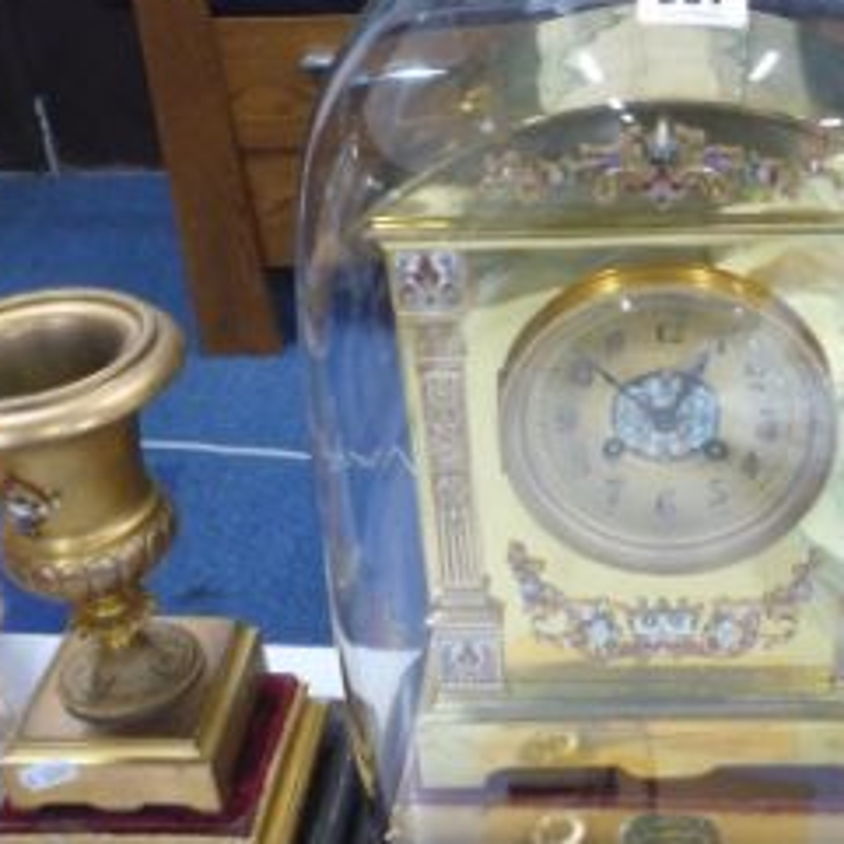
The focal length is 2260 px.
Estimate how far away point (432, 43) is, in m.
0.898
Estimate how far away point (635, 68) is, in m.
0.828
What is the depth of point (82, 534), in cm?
85.9
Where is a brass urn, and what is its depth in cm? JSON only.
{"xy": [64, 474], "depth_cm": 84.3}
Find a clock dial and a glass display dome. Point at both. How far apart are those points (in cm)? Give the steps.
Clock dial: pixel (667, 418), depth: about 87.5 cm
Glass display dome: pixel (677, 411), depth: about 87.5 cm
Offset across the image: about 0.5 cm
Depth offset = 87.5 - 87.5 = 0.0 cm
Distance = sqrt(offset across the image^2 + depth offset^2) = sqrt(0.5^2 + 0.0^2) = 0.5 cm
